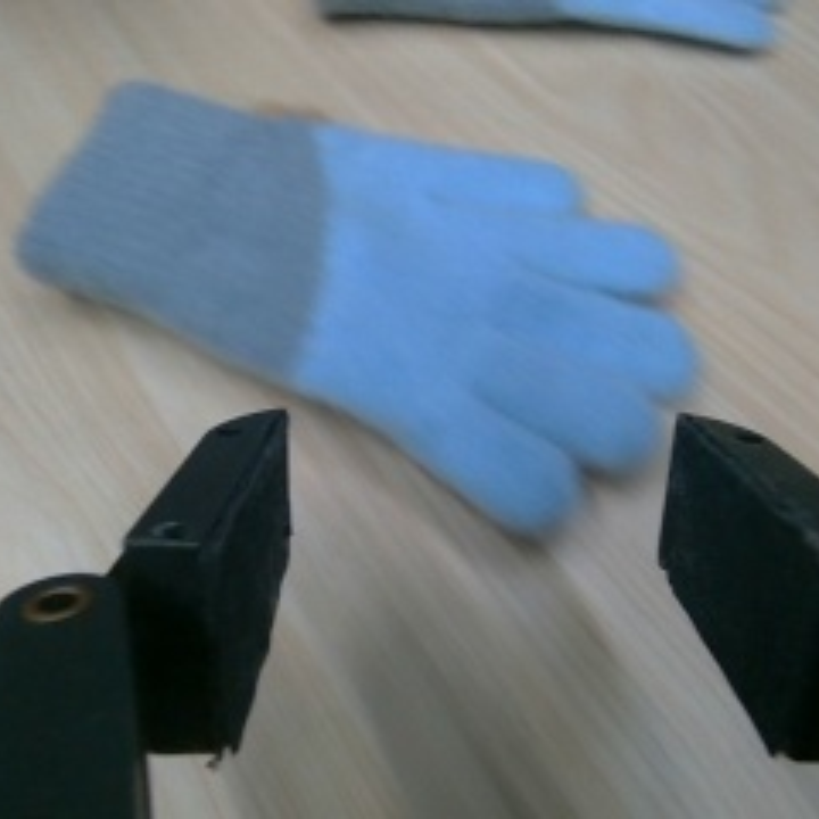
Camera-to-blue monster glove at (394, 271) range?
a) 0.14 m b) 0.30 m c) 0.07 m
a)
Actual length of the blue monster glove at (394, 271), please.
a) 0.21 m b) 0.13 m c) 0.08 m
b)
